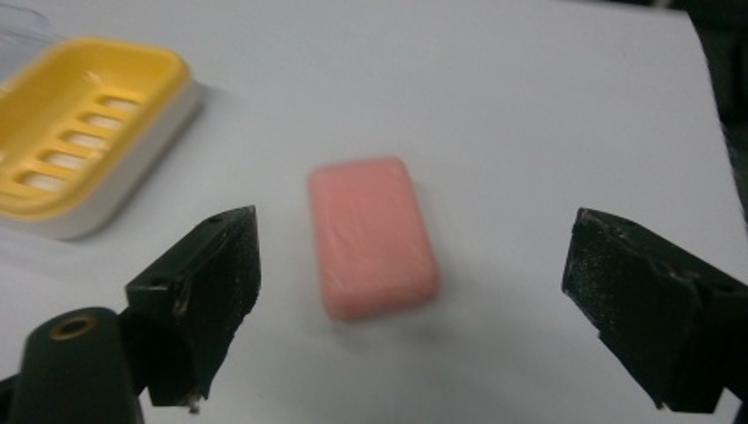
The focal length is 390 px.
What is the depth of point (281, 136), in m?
0.251
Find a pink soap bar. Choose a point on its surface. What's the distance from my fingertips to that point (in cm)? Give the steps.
Where the fingertips would meet: pixel (403, 234), depth: about 11.2 cm
Pink soap bar: pixel (374, 255), depth: about 16.8 cm
Ahead = object depth - fingertip depth = 16.8 - 11.2 = 5.6 cm
Right of the fingertips: about -0.8 cm
Down from the fingertips: about 1.2 cm
Total distance = sqrt(ahead^2 + right^2 + down^2) = sqrt(5.6^2 + (-0.8)^2 + 1.2^2) = 5.8 cm
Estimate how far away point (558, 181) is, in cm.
23.1
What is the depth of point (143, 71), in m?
0.252
